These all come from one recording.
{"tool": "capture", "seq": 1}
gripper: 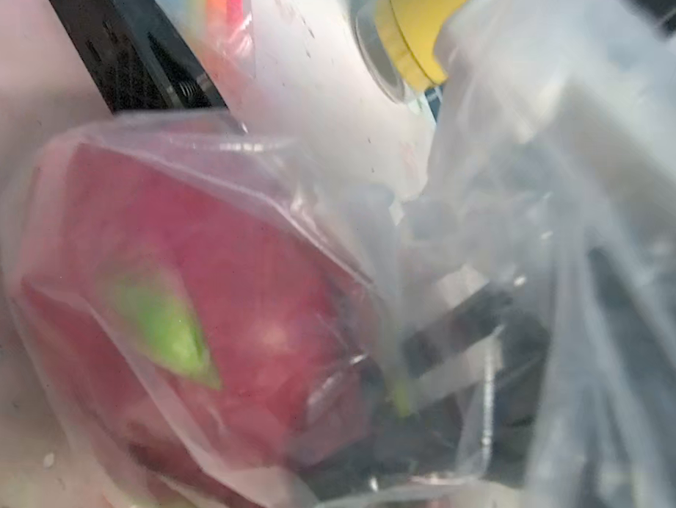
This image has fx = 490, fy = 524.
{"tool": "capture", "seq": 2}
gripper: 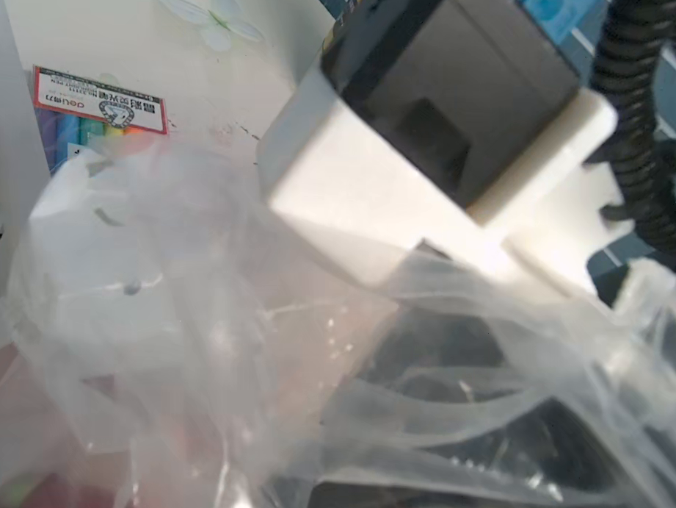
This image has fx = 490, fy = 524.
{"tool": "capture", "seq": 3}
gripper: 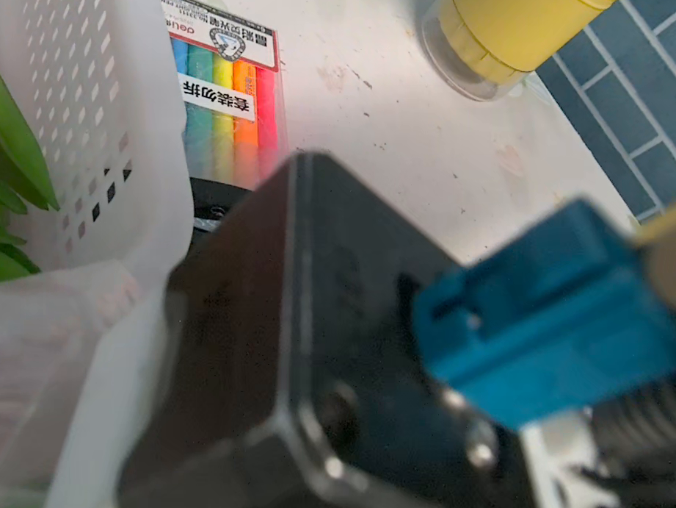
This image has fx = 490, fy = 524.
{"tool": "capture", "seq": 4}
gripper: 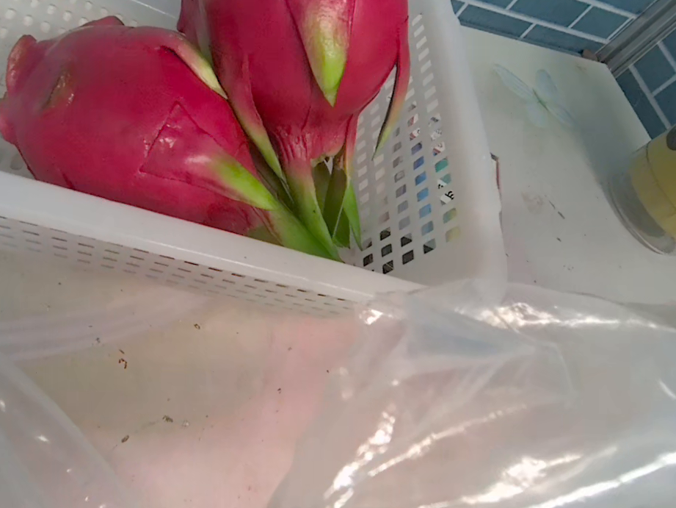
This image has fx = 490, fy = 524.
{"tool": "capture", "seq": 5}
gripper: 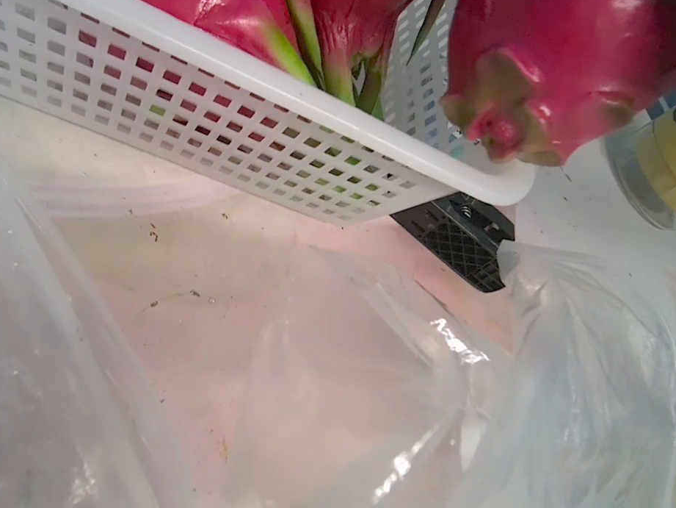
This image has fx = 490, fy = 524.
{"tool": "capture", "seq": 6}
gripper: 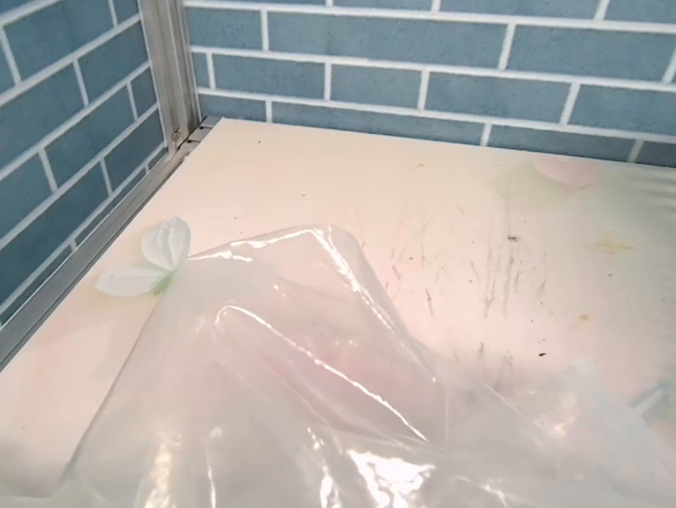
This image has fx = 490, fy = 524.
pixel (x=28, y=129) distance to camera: 34.0 cm.
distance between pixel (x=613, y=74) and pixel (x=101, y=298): 40.8 cm.
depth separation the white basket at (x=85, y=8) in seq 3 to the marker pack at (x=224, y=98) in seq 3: 10.7 cm.
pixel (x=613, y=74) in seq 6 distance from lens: 40.7 cm.
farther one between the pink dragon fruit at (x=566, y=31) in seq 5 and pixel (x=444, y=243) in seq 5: Pixel (x=444, y=243) in seq 5.
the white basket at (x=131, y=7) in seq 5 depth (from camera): 15.1 cm.
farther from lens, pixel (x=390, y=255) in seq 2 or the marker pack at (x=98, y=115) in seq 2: The marker pack at (x=98, y=115) in seq 2.
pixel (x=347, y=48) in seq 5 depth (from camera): 24.9 cm.
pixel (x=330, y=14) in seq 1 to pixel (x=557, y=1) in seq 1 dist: 44.1 cm.
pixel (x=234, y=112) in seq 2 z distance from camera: 44.5 cm.
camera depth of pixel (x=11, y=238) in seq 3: 17.8 cm.
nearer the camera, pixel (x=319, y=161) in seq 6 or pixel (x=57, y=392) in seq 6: Pixel (x=57, y=392) in seq 6.
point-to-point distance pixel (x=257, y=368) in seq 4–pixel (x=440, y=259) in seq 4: 11.0 cm.
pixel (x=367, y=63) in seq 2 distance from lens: 7.3 cm.
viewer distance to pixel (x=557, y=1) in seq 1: 7.5 cm.
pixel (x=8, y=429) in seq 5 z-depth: 17.3 cm.
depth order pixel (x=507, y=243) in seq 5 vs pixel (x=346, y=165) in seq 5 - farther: Pixel (x=507, y=243) in seq 5.
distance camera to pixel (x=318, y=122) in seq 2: 7.4 cm.
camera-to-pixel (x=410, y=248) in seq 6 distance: 33.9 cm.
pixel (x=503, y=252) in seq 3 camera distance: 6.5 cm.
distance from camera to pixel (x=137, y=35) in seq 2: 42.2 cm.
